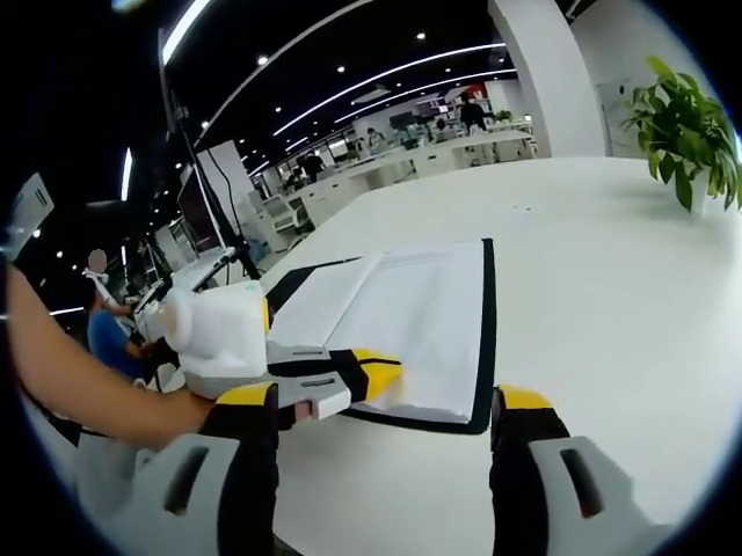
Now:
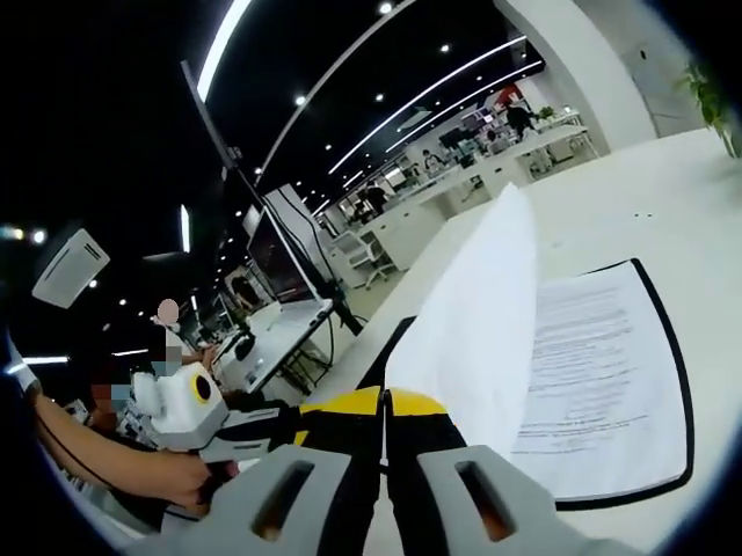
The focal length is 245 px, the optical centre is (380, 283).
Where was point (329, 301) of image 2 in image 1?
[232, 249]
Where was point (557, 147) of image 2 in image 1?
[504, 149]
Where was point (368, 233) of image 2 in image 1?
[296, 199]
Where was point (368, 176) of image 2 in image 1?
[312, 143]
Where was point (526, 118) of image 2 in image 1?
[480, 116]
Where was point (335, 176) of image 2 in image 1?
[279, 139]
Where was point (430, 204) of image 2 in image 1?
[360, 179]
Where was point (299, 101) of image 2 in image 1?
[262, 60]
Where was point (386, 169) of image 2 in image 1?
[331, 139]
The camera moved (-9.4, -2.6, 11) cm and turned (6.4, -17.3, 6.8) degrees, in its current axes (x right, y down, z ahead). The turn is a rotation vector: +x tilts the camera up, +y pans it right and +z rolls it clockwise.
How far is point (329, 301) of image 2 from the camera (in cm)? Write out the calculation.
In image 1: (232, 249)
Lens distortion: too large to triangulate
Depth by eye ≈ 51.5 cm
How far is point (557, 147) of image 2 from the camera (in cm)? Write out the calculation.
In image 1: (504, 149)
Lens distortion: too large to triangulate
Depth by eye ≈ 300.2 cm
